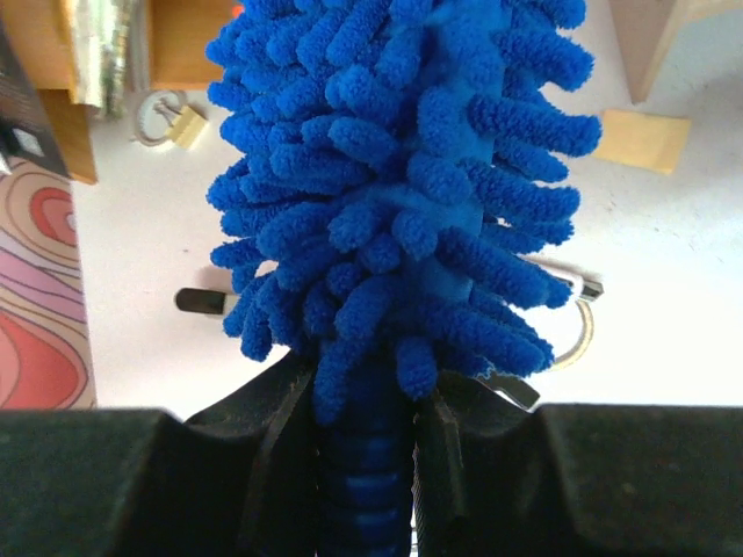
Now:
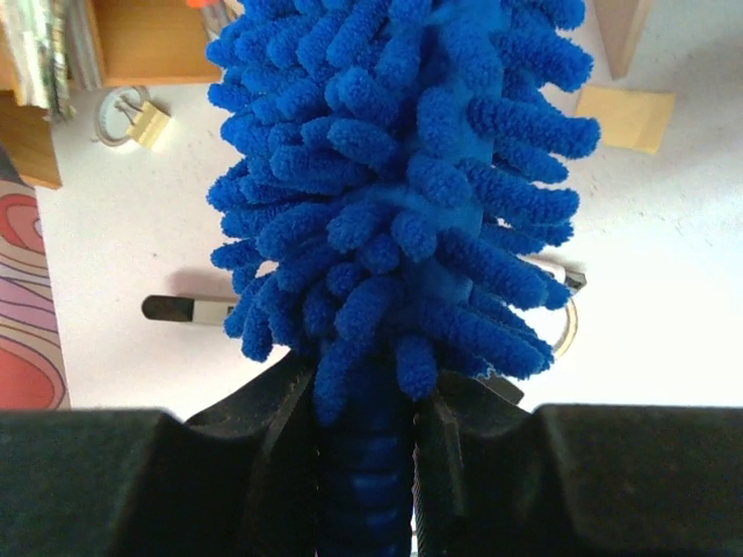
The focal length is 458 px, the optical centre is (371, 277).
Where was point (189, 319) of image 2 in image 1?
[220, 312]
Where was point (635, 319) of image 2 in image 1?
[648, 328]
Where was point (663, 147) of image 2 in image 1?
[678, 169]
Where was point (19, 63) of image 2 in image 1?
[80, 65]
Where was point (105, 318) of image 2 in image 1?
[133, 310]
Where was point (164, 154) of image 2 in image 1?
[199, 156]
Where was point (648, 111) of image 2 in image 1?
[665, 135]
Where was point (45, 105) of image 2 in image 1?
[100, 104]
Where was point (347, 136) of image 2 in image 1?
moved
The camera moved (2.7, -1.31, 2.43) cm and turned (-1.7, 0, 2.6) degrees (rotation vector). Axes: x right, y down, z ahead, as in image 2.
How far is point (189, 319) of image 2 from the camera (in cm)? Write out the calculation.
Match in image 1: (220, 312)
Lens distortion: small
With the camera's turn undone = (220, 312) rotated by (1.7, 0, -2.6) degrees = (222, 305)
Parallax in x = 222 - 189 = 33 px
Pixels from centre = 222 - 371 = -149 px
Depth = (focal length · move right - pixels from centre · move ahead) / parallax = (458 · 2.7 - (-149) · 2.43) / 33 = (1236.6 - (-362.07)) / 33 = 1598.67 / 33 = 48.4 cm
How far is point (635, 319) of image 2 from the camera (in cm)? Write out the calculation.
Match in image 1: (648, 328)
Lens distortion: small
With the camera's turn undone = (648, 328) rotated by (1.7, 0, -2.6) degrees = (649, 302)
Parallax in y = 302 - 319 = -17 px
Pixels from centre = 302 - 277 = 25 px
Depth = (focal length · move down - pixels from centre · move ahead) / parallax = (458 · (-1.31) - 25 · 2.43) / (-17) = (-599.98 - 60.75) / (-17) = -660.73 / (-17) = 38.9 cm
